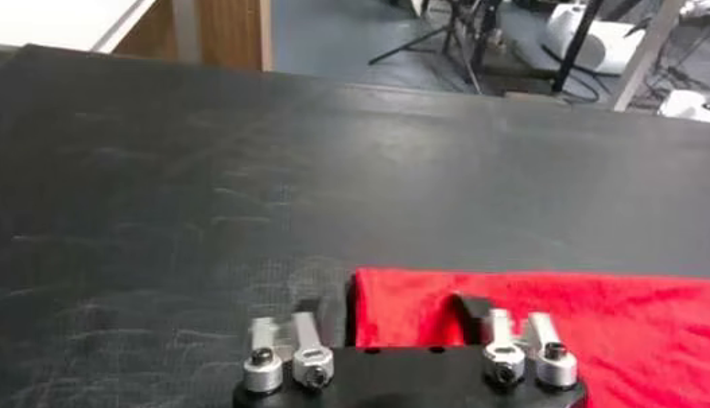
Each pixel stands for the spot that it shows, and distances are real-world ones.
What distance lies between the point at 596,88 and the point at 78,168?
8.626 feet

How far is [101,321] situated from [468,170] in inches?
9.58

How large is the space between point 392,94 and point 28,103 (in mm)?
271

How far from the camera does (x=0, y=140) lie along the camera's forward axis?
28.6 cm

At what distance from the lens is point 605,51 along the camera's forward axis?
2324mm

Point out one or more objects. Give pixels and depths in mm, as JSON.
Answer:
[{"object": "red cloth", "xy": [647, 341], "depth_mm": 226}]

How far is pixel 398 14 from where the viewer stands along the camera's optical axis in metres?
2.797

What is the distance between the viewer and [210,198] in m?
0.271

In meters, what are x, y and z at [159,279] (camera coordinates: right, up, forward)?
(-0.097, -0.038, 0.225)

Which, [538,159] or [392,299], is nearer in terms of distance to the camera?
[392,299]

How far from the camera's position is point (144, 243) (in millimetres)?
240

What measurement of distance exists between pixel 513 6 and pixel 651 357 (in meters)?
3.545

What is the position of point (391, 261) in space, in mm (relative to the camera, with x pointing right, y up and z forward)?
(21, -33, 252)

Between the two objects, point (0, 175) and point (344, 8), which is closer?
point (0, 175)

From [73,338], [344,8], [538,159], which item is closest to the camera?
[73,338]

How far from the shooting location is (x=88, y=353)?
0.194 meters

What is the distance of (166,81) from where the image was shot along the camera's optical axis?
1.180 feet

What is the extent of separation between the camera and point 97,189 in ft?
0.869
